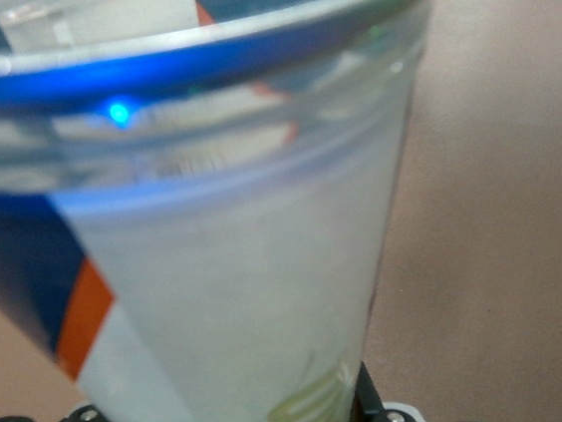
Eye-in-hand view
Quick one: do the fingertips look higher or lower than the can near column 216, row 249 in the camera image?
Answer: lower
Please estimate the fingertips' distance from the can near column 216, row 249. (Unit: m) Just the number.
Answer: 0.106
